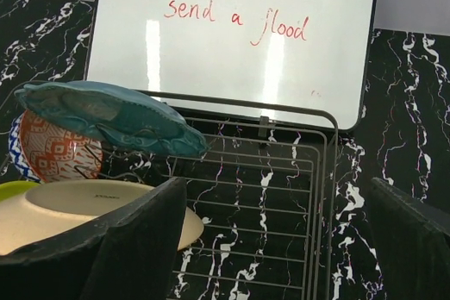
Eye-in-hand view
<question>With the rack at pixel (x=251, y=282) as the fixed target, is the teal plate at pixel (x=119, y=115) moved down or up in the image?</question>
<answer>down</answer>
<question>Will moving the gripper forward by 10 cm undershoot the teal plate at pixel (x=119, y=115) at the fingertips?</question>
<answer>yes</answer>
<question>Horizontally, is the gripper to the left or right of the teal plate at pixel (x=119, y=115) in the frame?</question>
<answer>right</answer>
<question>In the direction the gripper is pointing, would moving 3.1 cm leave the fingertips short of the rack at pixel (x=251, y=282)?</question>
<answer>yes</answer>
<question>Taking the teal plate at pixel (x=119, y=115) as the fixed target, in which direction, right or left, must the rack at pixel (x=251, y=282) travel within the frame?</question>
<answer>left</answer>
